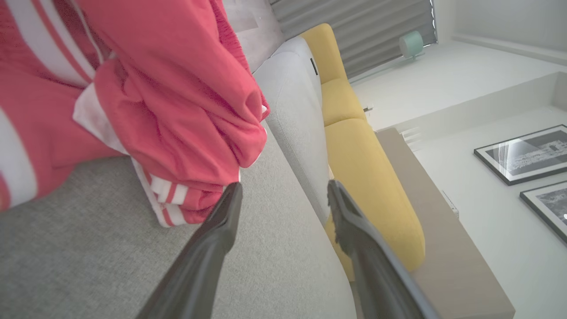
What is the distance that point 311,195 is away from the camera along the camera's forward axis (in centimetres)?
79.8

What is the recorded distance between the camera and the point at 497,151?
1550mm

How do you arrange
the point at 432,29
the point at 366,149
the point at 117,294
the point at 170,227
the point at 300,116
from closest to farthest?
the point at 117,294
the point at 170,227
the point at 300,116
the point at 366,149
the point at 432,29

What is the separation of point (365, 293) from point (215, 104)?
0.371ft

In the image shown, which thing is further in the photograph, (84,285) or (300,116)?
(300,116)

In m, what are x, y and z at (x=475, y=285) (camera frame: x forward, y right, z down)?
(0.820, 0.768, 0.467)

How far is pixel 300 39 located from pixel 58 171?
271.2 centimetres

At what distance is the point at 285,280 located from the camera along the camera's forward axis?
28.6cm

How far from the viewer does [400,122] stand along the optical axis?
195.5 centimetres

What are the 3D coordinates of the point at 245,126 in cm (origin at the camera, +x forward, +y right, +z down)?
(15.5, -2.7, -3.0)

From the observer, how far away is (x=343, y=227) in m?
0.08

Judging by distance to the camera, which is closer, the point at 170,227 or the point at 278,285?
the point at 170,227

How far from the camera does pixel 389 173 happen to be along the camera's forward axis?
1.12 meters

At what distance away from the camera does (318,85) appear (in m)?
2.02

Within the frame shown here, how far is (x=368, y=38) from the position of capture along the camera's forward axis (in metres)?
3.29

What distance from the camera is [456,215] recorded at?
1081mm

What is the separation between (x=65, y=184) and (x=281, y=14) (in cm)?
390.8

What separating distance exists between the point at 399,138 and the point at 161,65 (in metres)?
2.02

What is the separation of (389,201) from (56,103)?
1.03 metres

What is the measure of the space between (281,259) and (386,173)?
38.59 inches

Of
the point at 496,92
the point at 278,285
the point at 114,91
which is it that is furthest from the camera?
the point at 496,92

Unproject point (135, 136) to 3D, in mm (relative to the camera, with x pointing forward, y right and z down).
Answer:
(111, -77, -17)

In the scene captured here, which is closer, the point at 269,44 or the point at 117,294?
the point at 117,294
